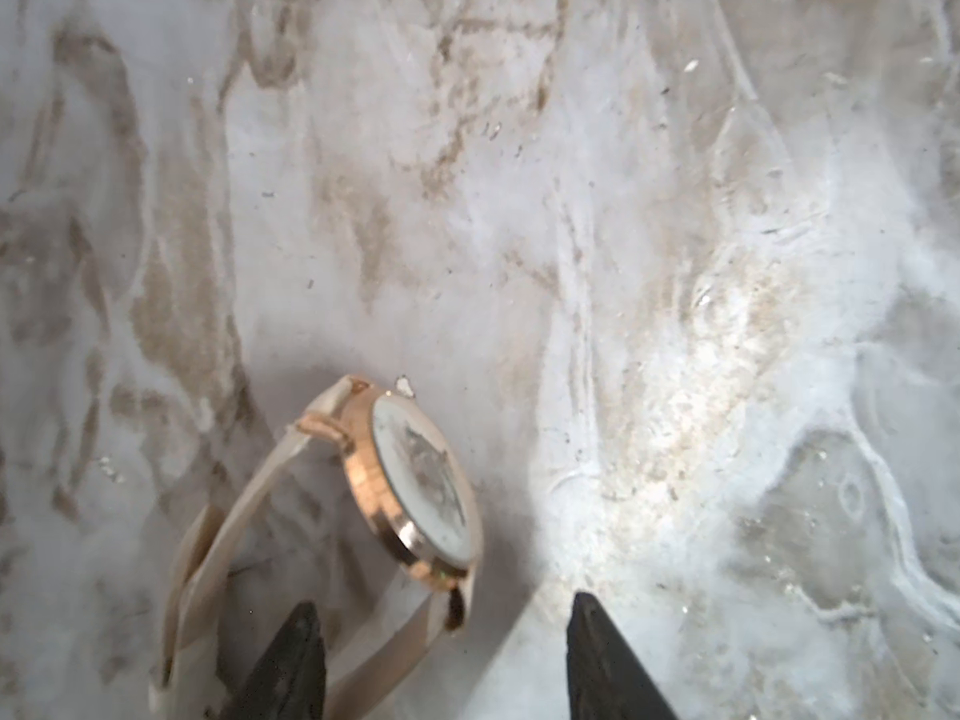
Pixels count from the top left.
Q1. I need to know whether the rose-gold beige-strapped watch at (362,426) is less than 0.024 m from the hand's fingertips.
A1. nope

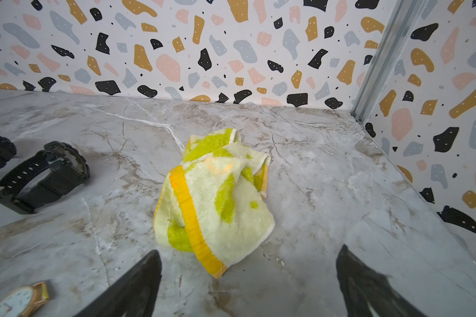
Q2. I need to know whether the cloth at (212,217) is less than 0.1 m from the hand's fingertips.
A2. yep

